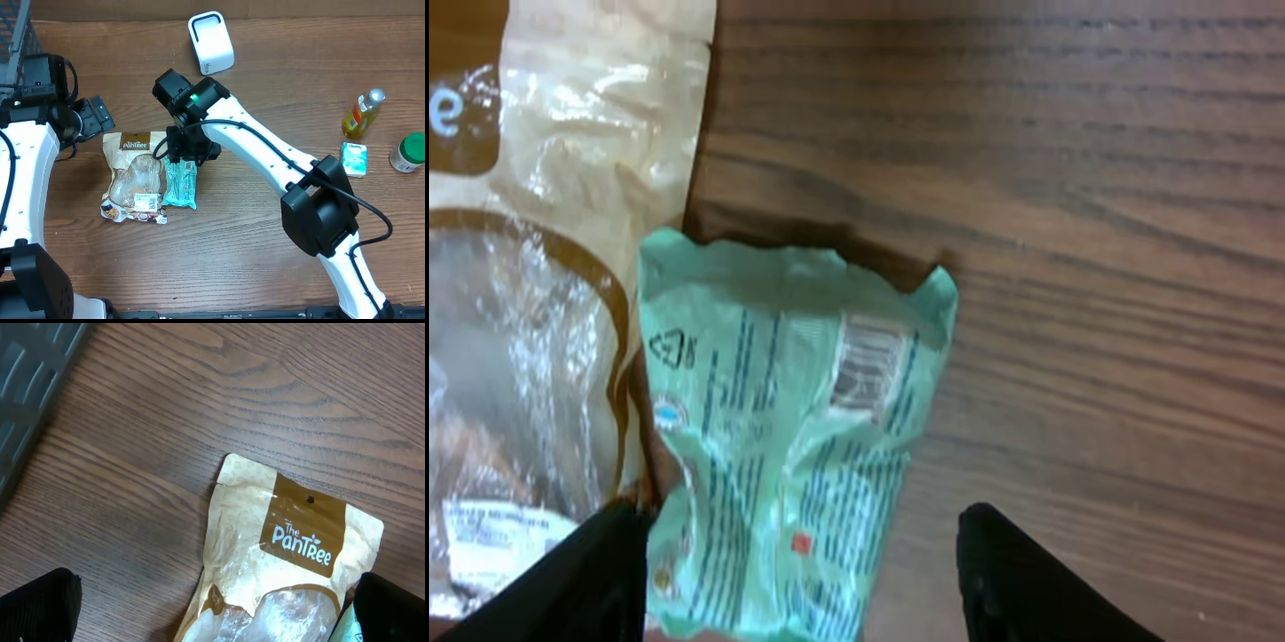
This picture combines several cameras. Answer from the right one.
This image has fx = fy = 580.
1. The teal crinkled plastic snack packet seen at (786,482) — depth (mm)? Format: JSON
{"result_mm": 155}
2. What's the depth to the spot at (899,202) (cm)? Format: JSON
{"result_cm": 14.5}
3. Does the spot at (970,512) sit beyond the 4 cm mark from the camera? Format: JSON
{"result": true}
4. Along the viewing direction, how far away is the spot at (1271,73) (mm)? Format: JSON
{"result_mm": 124}
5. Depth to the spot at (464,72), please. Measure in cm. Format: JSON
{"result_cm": 12.1}
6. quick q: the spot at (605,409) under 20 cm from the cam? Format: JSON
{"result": true}
